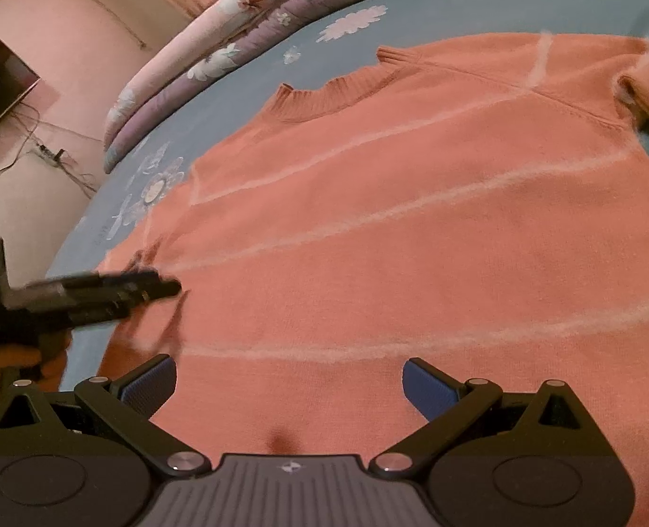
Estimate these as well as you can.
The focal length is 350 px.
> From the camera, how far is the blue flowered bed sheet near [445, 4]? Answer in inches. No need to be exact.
Estimated at 16in.
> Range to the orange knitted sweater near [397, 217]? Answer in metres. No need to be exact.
It's 0.21m away.
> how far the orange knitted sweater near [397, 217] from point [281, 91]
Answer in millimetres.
Approximately 280mm.
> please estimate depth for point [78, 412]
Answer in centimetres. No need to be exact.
Roughly 7cm from the viewpoint.
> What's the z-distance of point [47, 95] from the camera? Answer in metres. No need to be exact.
Roughly 1.37m from the viewpoint.
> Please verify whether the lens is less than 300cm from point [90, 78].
Yes
